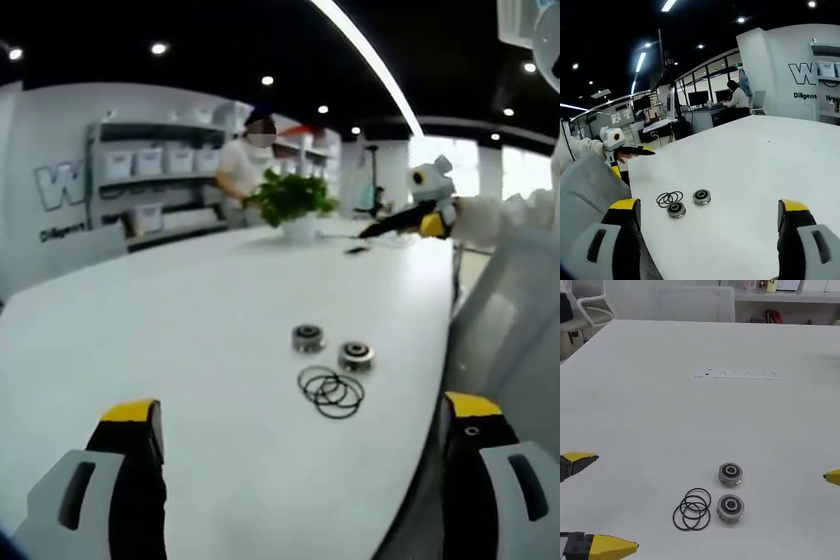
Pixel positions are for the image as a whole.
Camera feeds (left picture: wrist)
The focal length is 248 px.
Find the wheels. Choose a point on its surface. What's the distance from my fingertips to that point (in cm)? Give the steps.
Where the fingertips would meet: at (303, 401), depth ~ 11.6 cm
Wheels: at (308, 339), depth ~ 29.8 cm
Forward = object depth - fingertip depth = 29.8 - 11.6 = 18.2 cm
Right of the fingertips ~ 1.1 cm
Down from the fingertips ~ 0.7 cm
Distance = sqrt(forward**2 + right**2 + down**2) = sqrt(18.2**2 + 1.1**2 + 0.7**2) = 18.2 cm
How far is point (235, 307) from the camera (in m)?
0.424
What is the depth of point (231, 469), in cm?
14.6
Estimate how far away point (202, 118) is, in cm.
201.0
